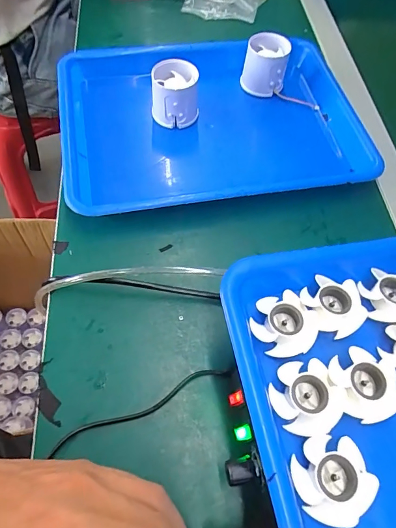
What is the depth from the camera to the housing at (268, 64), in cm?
47.6
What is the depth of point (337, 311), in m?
0.26
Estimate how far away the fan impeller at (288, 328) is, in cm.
26.1
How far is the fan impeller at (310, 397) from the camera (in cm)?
23.7
